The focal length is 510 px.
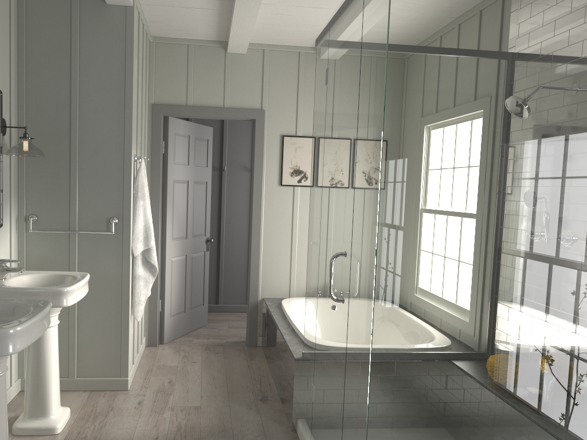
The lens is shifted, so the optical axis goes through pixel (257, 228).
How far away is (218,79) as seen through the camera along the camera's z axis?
4.54 m

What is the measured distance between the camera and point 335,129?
2461 millimetres

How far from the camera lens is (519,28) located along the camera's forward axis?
1823 millimetres

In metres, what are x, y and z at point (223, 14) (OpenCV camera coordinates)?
(-0.26, -1.61, 3.83)

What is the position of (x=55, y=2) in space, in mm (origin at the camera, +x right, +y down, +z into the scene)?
(-1352, -1514, 3392)

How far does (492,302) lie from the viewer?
1.90 meters

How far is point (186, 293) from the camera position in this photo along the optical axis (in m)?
5.03

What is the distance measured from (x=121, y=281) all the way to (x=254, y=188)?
1.59m

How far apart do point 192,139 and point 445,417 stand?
3.67 meters

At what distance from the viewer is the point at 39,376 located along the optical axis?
2.97 metres

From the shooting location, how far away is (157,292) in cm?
462

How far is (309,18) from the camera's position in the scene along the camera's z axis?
3.85 meters

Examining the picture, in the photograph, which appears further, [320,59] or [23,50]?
[23,50]

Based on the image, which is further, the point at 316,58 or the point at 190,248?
the point at 190,248

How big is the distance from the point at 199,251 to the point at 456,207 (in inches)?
143

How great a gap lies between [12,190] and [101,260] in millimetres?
737

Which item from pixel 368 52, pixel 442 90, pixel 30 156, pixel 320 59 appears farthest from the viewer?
pixel 30 156

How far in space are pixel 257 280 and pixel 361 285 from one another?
108 inches

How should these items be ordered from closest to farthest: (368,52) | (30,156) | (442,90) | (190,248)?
(442,90) < (368,52) < (30,156) < (190,248)

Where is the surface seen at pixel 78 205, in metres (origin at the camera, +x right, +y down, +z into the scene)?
(-1.24, -0.16, 3.51)

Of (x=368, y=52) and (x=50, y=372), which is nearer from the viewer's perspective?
(x=368, y=52)

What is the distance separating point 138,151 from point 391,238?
97.9 inches

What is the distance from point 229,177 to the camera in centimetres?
593
